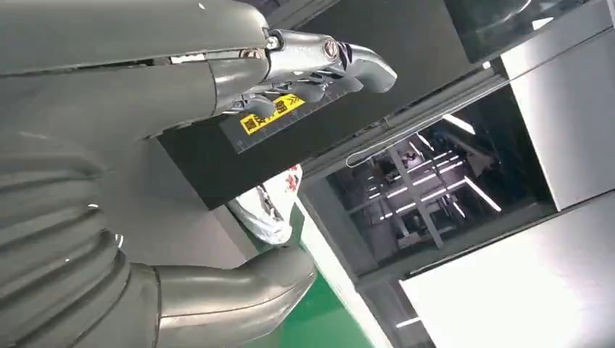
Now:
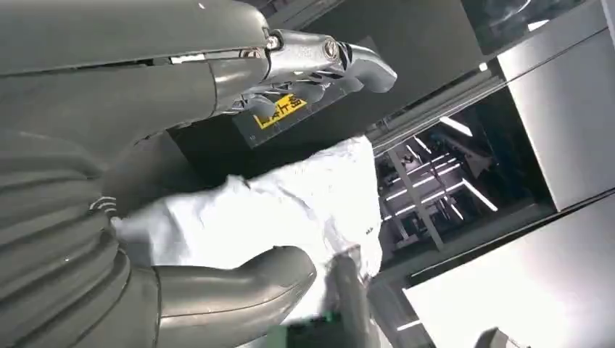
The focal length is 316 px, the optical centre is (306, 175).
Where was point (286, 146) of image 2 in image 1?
[273, 151]
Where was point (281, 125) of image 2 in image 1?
[267, 130]
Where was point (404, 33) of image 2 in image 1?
[390, 40]
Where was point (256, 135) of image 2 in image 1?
[243, 140]
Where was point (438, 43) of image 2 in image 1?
[425, 50]
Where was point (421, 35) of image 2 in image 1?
[408, 41]
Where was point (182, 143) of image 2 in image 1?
[171, 147]
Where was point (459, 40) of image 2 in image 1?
[446, 48]
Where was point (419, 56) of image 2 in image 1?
[406, 63]
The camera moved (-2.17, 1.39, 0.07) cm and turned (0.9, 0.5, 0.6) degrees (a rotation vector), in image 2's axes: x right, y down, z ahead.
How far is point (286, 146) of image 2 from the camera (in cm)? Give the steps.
In image 1: (273, 151)
Lens distortion: small
Corrected for the turn = (273, 151) rotated by (-0.9, -0.5, -0.6) degrees = (270, 156)
Shift in x = 270 - 286 = -16 px
Pixels from centre = 270 - 306 = -36 px
Depth = (focal length * move right - pixels from centre * move ahead) / shift = (316 * (-2.17) - (-36) * 0.07) / (-16) = (-685.72 - (-2.52)) / (-16) = -683.2 / (-16) = 42.7 cm
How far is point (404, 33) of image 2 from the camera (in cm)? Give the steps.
In image 1: (390, 40)
Lens distortion: small
Corrected for the turn = (390, 40) rotated by (-0.9, -0.5, -0.6) degrees = (385, 45)
Shift in x = 385 - 404 = -19 px
Pixels from centre = 385 - 306 = 79 px
Depth = (focal length * move right - pixels from centre * move ahead) / shift = (316 * (-2.17) - 79 * 0.07) / (-19) = (-685.72 - 5.53) / (-19) = -691.25 / (-19) = 36.4 cm
